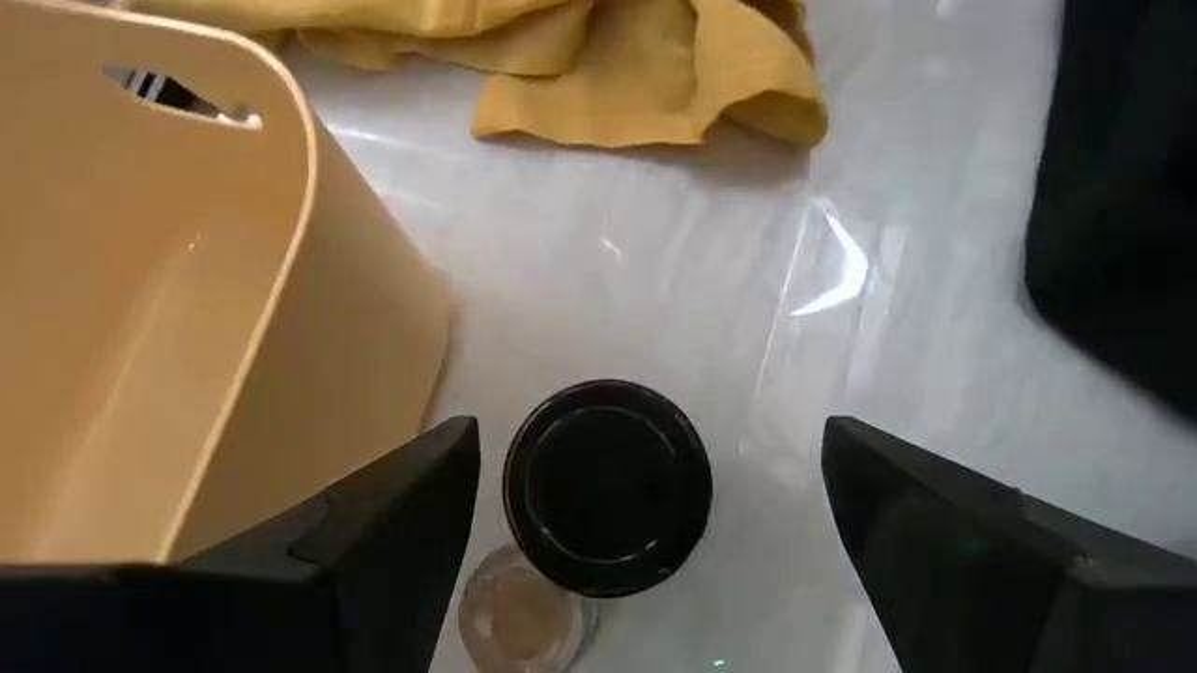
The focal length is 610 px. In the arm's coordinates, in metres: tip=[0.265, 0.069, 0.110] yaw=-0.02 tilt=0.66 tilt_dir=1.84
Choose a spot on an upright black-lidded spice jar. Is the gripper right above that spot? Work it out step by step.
Upright black-lidded spice jar: at (608, 490)
Spot straight below the gripper: (669, 455)
Error right in the image ~ -0.012 m
Error up in the image ~ -0.007 m
Image right, in the arm's axes = (cos(yaw), sin(yaw)) = (cos(-0.02), sin(-0.02)) = (1.000, -0.020)
Image up, in the arm's axes = (-sin(yaw), cos(yaw)) = (0.020, 1.000)
Move = error right * image right + error up * image up = -0.012 * (1.000, -0.020) + (-0.007) * (0.020, 1.000) = (-0.012, -0.007) m
Goal = tip + move = (0.265, 0.069) + (-0.012, -0.007) = (0.253, 0.062) m
Length of the move = sqrt((-0.012)**2 + (-0.007)**2) = 0.014 m
Lined up (within 0.02 m)? 0.014 < 0.02, so yes
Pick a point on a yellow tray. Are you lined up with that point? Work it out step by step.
Yellow tray: at (152, 320)
Spot straight below the gripper: (669, 455)
Error right in the image ~ -0.244 m
Error up in the image ~ 0.073 m
Image right, in the arm's axes = (cos(yaw), sin(yaw)) = (cos(-0.02), sin(-0.02)) = (1.000, -0.020)
Image up, in the arm's axes = (-sin(yaw), cos(yaw)) = (0.020, 1.000)
Move = error right * image right + error up * image up = -0.244 * (1.000, -0.020) + 0.073 * (0.020, 1.000) = (-0.243, 0.078) m
Goal = tip + move = (0.265, 0.069) + (-0.243, 0.078) = (0.022, 0.147) m
Length of the move = sqrt((-0.243)**2 + 0.078**2) = 0.255 m
Lined up (within 0.02 m)? 0.255 >= 0.02, so no
